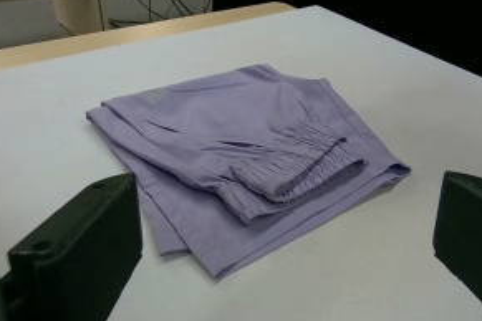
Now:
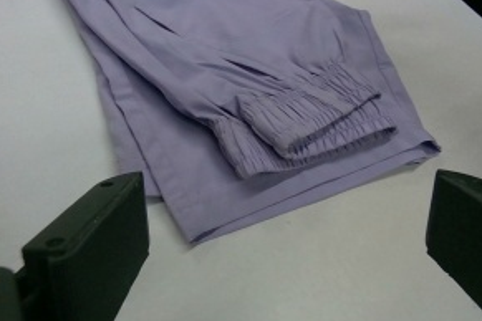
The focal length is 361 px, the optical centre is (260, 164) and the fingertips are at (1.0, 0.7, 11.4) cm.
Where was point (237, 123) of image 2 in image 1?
[234, 185]
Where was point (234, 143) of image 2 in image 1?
[234, 198]
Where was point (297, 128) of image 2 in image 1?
[279, 177]
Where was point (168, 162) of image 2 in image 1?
[189, 223]
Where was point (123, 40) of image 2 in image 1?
[142, 146]
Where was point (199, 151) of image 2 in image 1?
[211, 211]
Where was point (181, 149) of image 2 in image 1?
[197, 212]
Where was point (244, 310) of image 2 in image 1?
out of view
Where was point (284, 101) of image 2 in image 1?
[267, 161]
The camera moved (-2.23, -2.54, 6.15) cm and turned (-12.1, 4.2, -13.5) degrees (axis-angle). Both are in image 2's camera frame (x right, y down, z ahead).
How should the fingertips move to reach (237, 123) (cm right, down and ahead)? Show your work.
Match in image 1: (234, 185)
Lens distortion: small
With the camera's turn undone = (234, 185) rotated by (12.1, -4.2, 13.5) degrees = (212, 99)
Parallax in x = 212 − 237 = -25 px
Pixels from centre = 212 − 260 = -48 px
Depth = (focal length × move right − pixels from centre × move ahead) / parallax = (361 × (-2.23) − (-48) × 6.15) / (-25) = (-805.03 − (-295.2)) / (-25) = -509.83 / (-25) = 20.4 cm
Right of the camera = (x − centre x) × depth / focal length = (237 − 260) × 20.4 / 361 = -1.3 cm
Down from the camera = (y − centre y) × depth / focal length = (123 − 164) × 20.4 / 361 = -2.3 cm
Offset = (right, down, depth) − fingertips = (-1.3, -2.3, 20.4) − (1.0, 0.7, 11.4) = (-2.3, -3.0, 9.0) cm
Is that point where the fingertips would close? no
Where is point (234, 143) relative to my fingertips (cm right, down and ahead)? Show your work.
Match in image 1: (234, 198)
Lens distortion: small
With the camera's turn undone = (234, 198) rotated by (12.1, -4.2, 13.5) degrees = (209, 112)
Parallax in y = 112 − 143 = -31 px
Pixels from centre = 112 − 164 = -52 px
Depth = (focal length × move down − pixels from centre × move ahead) / parallax = (361 × (-2.54) − (-52) × 6.15) / (-31) = (-916.94 − (-319.8)) / (-31) = -597.14 / (-31) = 19.3 cm
Right of the camera = (x − centre x) × depth / focal length = (234 − 260) × 19.3 / 361 = -1.4 cm
Down from the camera = (y − centre y) × depth / focal length = (143 − 164) × 19.3 / 361 = -1.1 cm
Offset = (right, down, depth) − fingertips = (-1.4, -1.1, 19.3) − (1.0, 0.7, 11.4) = (-2.4, -1.8, 7.9) cm
Is that point where the fingertips would close? no
